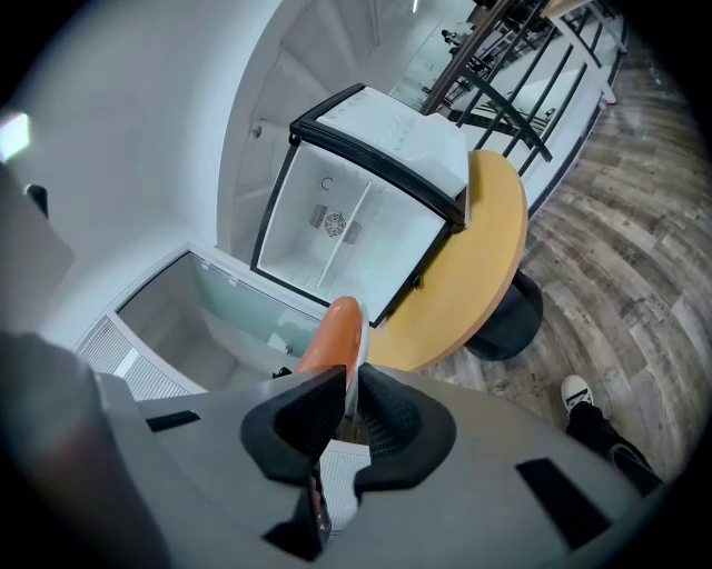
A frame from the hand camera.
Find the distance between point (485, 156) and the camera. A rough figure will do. Roughly 38 cm from the viewpoint.
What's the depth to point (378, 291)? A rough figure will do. That's 62 cm.
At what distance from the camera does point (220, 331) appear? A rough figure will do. 197 cm, roughly.
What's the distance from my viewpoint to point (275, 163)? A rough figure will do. 256 cm from the camera.
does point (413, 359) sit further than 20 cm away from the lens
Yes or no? Yes
